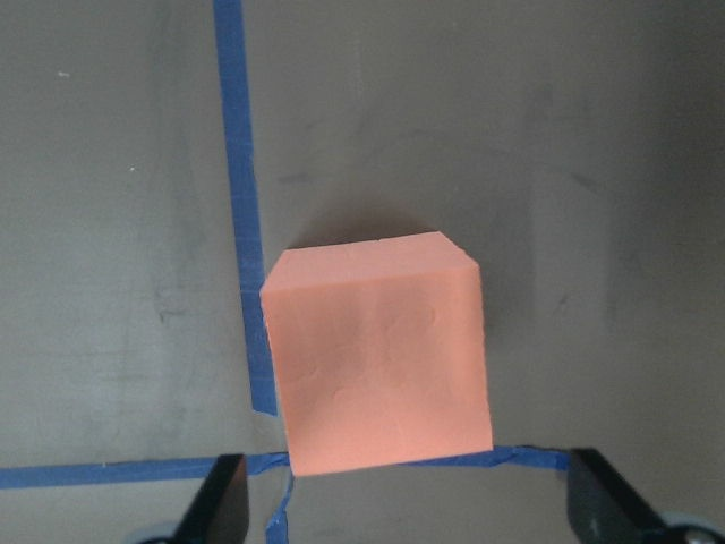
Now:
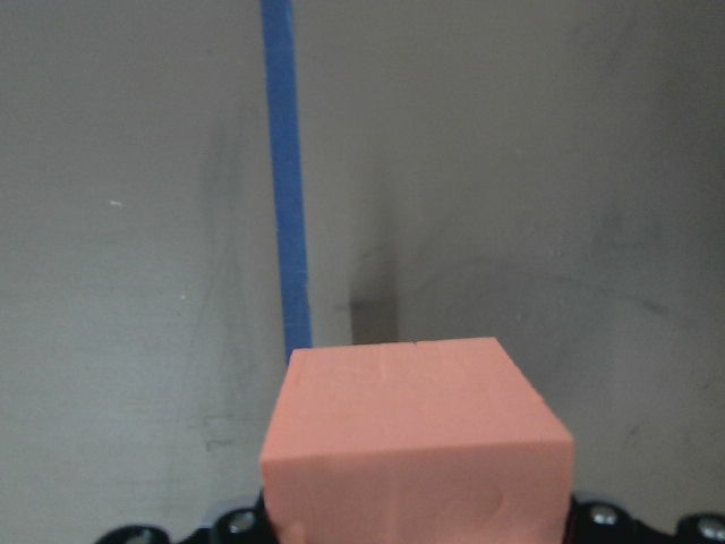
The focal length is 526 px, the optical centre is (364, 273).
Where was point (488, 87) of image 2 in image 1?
out of view
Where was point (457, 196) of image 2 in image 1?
[395, 68]
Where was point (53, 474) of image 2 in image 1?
[13, 346]
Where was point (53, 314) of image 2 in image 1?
[5, 186]
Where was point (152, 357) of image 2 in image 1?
[104, 229]
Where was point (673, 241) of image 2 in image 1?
[600, 115]
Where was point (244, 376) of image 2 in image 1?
[194, 248]
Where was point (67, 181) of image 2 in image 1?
[13, 51]
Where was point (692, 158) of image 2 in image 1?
[618, 32]
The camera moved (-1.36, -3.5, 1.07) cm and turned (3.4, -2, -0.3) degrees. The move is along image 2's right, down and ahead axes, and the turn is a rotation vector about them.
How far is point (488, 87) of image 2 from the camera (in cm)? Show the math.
Match in image 1: out of view, so can't triangulate
Depth by eye ≈ 17.3 cm
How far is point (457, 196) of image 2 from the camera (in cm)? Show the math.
Match in image 1: (395, 68)
Lens distortion: small
Without the rotation = (395, 68) rotated by (-3.4, 2, 0.3) degrees = (414, 103)
Disparity in y = 103 - 196 = -93 px
Pixels from centre = 103 - 273 = -170 px
Depth = (focal length * move down - pixels from centre * move ahead) / disparity = (526 * (-3.5) - (-170) * 1.07) / (-93) = (-1841 - (-181.9)) / (-93) = -1659.1 / (-93) = 17.8 cm
